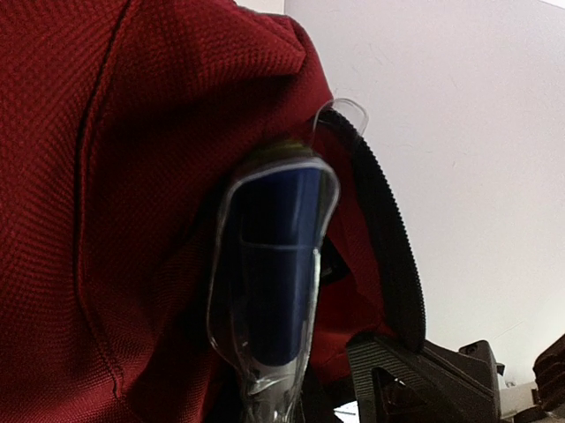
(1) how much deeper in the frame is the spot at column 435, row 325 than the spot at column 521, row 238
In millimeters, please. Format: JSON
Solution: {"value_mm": 109}
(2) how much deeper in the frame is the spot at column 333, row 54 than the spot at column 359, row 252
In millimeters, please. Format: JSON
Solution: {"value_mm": 485}
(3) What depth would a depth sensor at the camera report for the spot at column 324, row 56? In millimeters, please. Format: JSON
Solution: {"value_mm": 590}
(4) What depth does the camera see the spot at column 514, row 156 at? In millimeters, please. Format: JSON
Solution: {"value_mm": 507}
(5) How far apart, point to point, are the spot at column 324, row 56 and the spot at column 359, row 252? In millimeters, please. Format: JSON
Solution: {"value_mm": 602}
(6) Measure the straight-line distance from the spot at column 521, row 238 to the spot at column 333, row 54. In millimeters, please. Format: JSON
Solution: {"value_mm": 604}
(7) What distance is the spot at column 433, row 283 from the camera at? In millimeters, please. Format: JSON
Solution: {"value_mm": 627}
